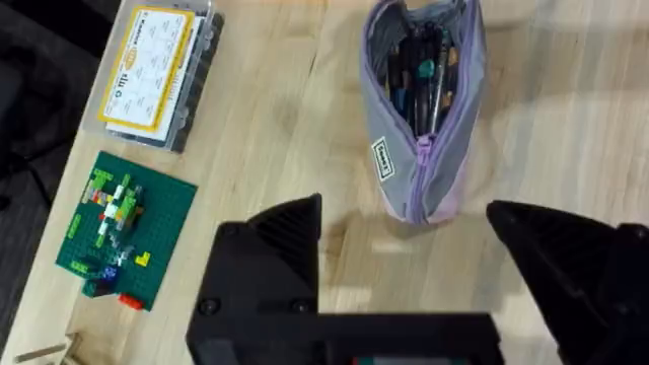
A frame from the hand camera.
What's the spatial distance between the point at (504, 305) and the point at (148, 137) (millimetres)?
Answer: 433
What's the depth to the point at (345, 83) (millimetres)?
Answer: 434
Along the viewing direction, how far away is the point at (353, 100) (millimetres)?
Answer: 428
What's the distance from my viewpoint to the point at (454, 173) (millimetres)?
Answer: 340
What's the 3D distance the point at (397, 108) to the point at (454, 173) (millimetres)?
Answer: 88
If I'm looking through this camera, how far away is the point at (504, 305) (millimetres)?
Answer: 357
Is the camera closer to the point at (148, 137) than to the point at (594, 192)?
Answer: nope
